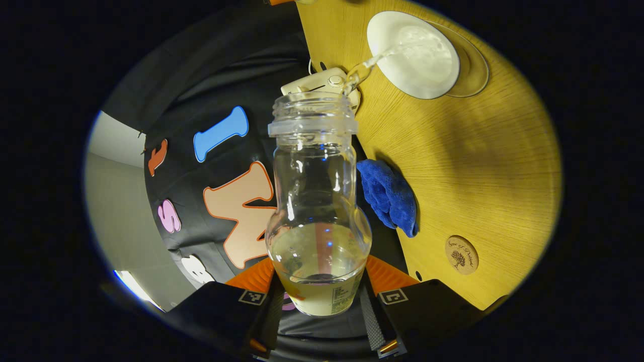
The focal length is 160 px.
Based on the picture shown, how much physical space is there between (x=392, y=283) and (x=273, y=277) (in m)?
0.081

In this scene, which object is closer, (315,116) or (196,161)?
(315,116)

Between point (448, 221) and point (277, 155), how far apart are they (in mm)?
307

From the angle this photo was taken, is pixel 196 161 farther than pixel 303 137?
Yes

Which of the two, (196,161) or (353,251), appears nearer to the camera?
(353,251)

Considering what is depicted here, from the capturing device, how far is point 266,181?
47.0cm

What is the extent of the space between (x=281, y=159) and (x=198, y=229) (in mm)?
671

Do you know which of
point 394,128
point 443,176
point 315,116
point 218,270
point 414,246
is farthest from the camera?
point 218,270

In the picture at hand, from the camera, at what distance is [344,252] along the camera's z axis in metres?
0.079

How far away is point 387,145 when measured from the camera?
0.356m

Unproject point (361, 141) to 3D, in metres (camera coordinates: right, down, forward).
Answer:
(0.130, -0.164, 0.508)

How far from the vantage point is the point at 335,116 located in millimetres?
70

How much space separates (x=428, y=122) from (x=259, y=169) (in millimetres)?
456

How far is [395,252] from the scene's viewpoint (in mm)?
501

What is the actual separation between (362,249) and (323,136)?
7.1cm

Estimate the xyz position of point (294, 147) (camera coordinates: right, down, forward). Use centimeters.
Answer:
(-1.3, -2.0, 7.4)

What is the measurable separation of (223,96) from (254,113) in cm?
15.1

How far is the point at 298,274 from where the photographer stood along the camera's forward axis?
7.7cm

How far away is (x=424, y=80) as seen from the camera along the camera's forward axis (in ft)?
0.434

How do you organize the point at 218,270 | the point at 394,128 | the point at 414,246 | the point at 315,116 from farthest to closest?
the point at 218,270 → the point at 414,246 → the point at 394,128 → the point at 315,116

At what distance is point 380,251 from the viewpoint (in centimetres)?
49.7

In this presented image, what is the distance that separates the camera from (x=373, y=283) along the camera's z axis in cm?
8.1

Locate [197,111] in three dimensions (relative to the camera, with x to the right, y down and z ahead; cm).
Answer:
(-45.0, -29.8, 39.5)
